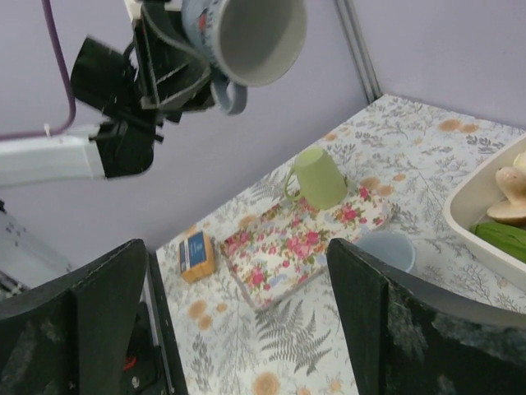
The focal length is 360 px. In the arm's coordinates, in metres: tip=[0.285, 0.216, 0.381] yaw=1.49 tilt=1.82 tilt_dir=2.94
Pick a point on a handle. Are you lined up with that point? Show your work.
Handle: pixel (231, 104)
Where the gripper would land if it went straight down: below the picture
Offset right in the picture: about -0.003 m
Offset up in the picture: about 0.164 m
Picture right, in the arm's axes = (cos(yaw), sin(yaw)) = (cos(1.49), sin(1.49)) = (0.081, 0.997)
Picture up, in the arm's axes = (-sin(yaw), cos(yaw)) = (-0.997, 0.081)
Move = offset right * picture right + offset up * picture up = -0.003 * (0.081, 0.997) + 0.164 * (-0.997, 0.081) = (-0.164, 0.010) m
Target = tip + move = (0.285, 0.216) + (-0.164, 0.010) = (0.121, 0.226) m
Length of the move = sqrt((-0.164)^2 + 0.010^2) = 0.164 m
Lined up (within 0.02 m)? 0.164 >= 0.02, so no
